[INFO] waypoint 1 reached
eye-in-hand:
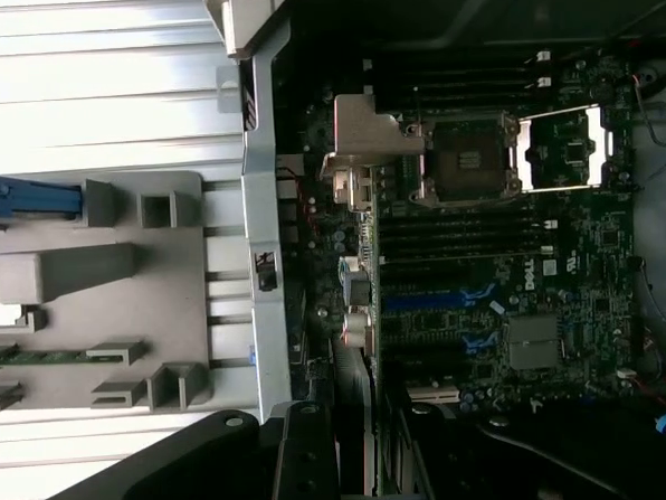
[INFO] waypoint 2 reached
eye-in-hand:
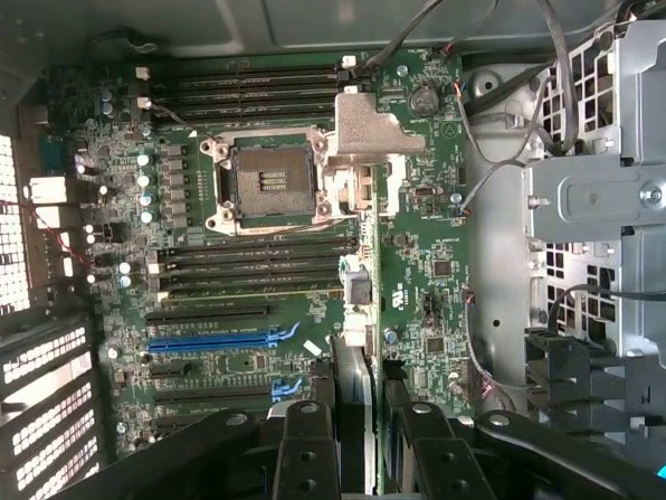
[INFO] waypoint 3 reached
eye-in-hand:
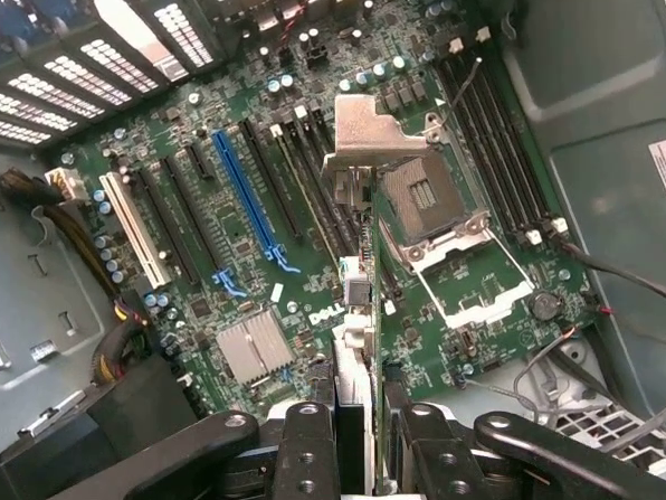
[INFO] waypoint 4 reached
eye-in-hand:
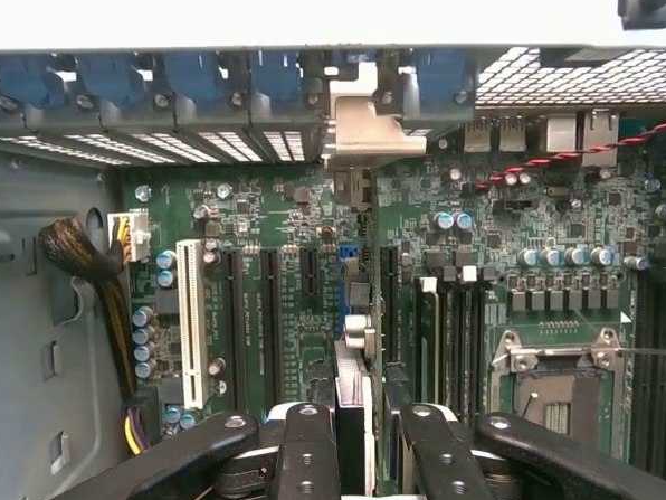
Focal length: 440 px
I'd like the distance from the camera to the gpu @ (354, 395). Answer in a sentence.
In this image, the depth of the gpu @ (354, 395) is roughly 12.9 cm.
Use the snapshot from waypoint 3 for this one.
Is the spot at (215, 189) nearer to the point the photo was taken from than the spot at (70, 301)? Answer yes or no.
no
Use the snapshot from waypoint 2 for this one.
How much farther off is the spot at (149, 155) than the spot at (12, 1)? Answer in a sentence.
The additional distance from the camera to the spot at (149, 155), beyond the spot at (12, 1), is 8.9 cm.
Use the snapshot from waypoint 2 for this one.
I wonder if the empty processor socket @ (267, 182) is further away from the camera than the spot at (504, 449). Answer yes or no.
yes
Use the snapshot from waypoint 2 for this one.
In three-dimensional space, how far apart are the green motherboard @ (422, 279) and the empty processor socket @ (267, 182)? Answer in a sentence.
distance from the green motherboard @ (422, 279) to the empty processor socket @ (267, 182) is roughly 13.5 cm
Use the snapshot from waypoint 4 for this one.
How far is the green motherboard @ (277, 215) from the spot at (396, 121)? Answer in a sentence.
The 3D distance between the green motherboard @ (277, 215) and the spot at (396, 121) comes to 11.6 cm.
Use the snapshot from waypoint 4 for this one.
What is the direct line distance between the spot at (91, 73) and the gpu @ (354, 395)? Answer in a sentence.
Taking depth into account, the spot at (91, 73) and the gpu @ (354, 395) are 10.9 cm apart.
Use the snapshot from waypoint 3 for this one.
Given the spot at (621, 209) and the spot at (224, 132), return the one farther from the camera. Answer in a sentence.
Depth comparison of the spot at (621, 209) and the spot at (224, 132): the farther is the spot at (224, 132).
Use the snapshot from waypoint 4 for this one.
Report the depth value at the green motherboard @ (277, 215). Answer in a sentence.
Looking through the camera, the green motherboard @ (277, 215) is about 22.9 cm away.
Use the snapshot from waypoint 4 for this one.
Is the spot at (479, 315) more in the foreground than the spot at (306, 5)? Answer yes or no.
no
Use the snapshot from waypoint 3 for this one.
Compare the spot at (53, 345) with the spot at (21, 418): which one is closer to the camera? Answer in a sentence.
Of the spot at (53, 345) and the spot at (21, 418), the shallower in depth is the spot at (21, 418).
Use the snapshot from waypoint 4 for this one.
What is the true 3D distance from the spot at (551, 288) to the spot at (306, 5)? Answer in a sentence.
The real-world distance between the spot at (551, 288) and the spot at (306, 5) is approximately 21.2 cm.
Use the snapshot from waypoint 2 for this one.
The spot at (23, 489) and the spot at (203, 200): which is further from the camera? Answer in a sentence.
Comparing the spot at (23, 489) with the spot at (203, 200), the object at greater depth is the spot at (203, 200).
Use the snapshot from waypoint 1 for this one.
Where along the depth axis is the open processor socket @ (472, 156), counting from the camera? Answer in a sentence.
Relative to the camera, the open processor socket @ (472, 156) sits at a depth of 36.6 cm.
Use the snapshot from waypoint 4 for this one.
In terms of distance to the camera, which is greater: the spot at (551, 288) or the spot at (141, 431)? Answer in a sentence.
Comparing how far the spot at (551, 288) and the spot at (141, 431) are from the camera, the farther is the spot at (551, 288).
